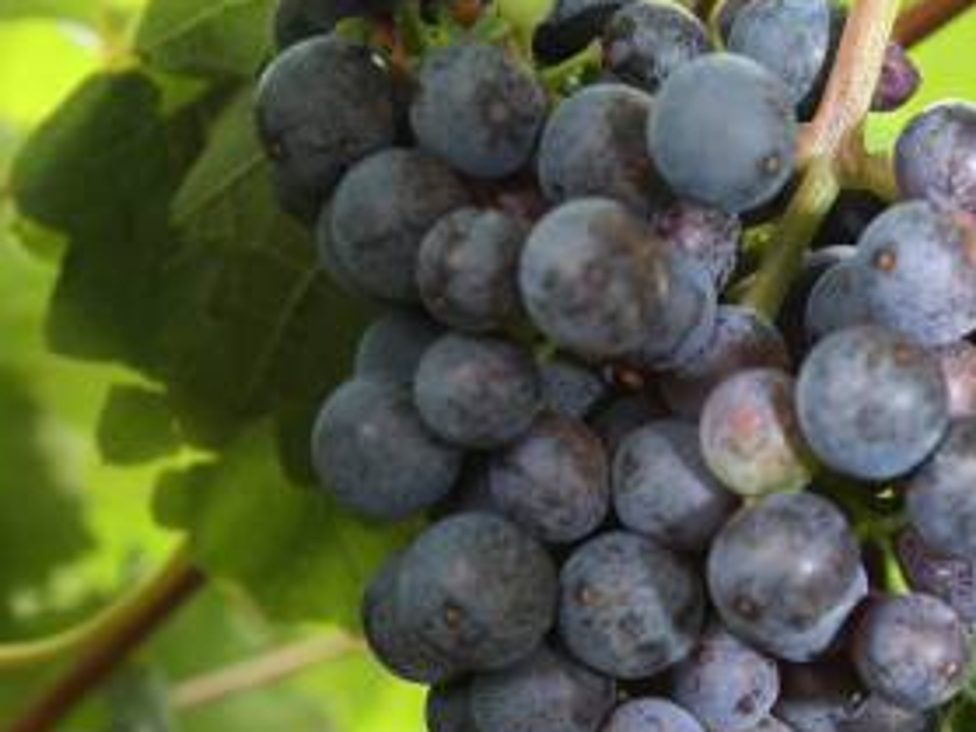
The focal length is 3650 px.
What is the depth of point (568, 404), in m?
0.360
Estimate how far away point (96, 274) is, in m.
0.494
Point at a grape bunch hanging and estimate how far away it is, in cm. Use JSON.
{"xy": [750, 432], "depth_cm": 34.7}
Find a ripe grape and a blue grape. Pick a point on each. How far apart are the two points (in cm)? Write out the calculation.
Ripe grape: at (725, 134), depth ≈ 34.4 cm
Blue grape: at (785, 576), depth ≈ 34.5 cm
Offset across the image ≈ 4.2 cm
Depth offset = 34.5 - 34.4 = 0.1 cm
Straight-line distance = √(offset across the image² + depth offset²) = √(4.2² + 0.1²) = 4.2 cm
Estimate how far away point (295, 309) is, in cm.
46.5
